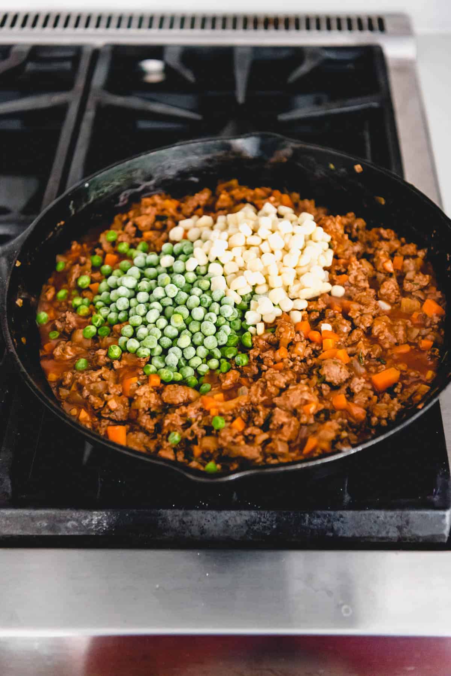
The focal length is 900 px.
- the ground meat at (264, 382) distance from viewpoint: 58 cm
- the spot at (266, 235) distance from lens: 65 cm
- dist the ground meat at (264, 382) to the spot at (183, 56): 33 cm
